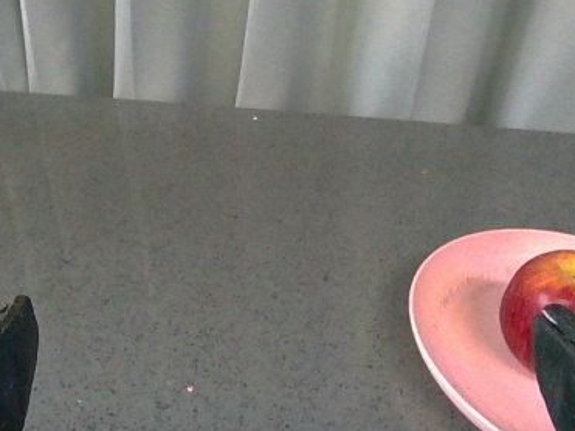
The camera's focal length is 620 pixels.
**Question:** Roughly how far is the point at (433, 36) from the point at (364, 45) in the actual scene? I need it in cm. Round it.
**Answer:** 7 centimetres

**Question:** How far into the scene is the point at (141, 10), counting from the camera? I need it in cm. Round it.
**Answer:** 66 centimetres

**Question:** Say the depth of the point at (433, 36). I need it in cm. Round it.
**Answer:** 67 centimetres

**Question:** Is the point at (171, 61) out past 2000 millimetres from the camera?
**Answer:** no

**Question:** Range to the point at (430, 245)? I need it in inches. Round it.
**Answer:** 21 inches

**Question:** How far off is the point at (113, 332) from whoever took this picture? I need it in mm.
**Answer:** 423 millimetres

